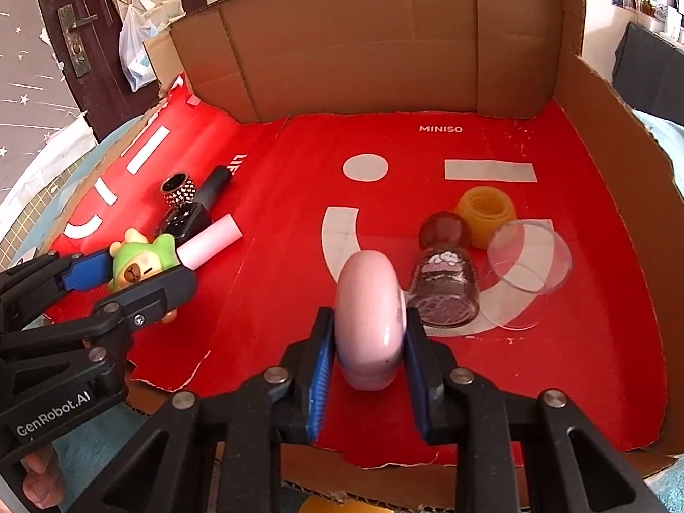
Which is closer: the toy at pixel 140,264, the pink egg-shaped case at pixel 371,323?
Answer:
pink egg-shaped case
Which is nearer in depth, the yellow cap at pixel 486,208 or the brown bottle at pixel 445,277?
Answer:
brown bottle
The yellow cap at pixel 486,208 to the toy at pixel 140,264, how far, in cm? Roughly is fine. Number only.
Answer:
18
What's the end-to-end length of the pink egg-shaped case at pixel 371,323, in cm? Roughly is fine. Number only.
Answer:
5
